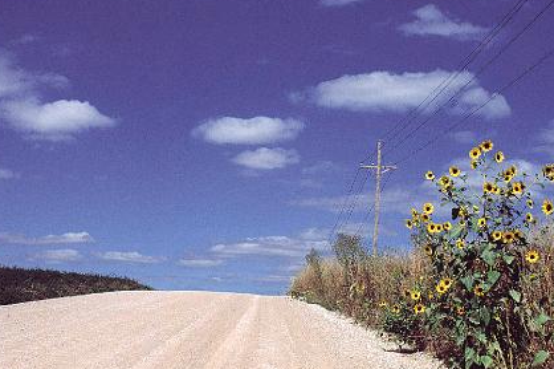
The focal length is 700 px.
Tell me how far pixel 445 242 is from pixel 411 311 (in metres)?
4.15

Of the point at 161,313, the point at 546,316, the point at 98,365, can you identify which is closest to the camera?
the point at 546,316

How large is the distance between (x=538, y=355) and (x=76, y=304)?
14503 mm

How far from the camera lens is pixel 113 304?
18.3 meters

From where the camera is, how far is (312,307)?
70.7 feet

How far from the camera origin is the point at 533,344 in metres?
6.55

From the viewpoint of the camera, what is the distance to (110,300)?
65.3ft

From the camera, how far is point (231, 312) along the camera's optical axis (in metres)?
16.5

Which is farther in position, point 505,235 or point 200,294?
point 200,294

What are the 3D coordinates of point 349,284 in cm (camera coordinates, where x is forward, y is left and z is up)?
(2014, -210, -291)

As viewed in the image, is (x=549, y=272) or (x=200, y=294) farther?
(x=200, y=294)

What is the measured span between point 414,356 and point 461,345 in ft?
9.98

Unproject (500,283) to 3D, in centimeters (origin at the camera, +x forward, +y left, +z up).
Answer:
(741, -242, -107)

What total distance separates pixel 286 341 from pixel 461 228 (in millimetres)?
4663

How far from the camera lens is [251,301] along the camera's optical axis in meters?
21.7

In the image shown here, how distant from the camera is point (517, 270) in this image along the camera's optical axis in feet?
23.8

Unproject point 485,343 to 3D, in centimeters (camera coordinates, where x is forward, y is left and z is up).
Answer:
(722, -220, -167)

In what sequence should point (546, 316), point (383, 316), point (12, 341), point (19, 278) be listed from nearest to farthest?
point (546, 316) → point (12, 341) → point (383, 316) → point (19, 278)

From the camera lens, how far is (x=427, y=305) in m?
10.8

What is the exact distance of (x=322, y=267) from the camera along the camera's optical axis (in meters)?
27.2

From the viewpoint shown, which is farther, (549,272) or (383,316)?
(383,316)

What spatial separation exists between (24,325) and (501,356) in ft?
29.6

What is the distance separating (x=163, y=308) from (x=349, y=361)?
27.6ft
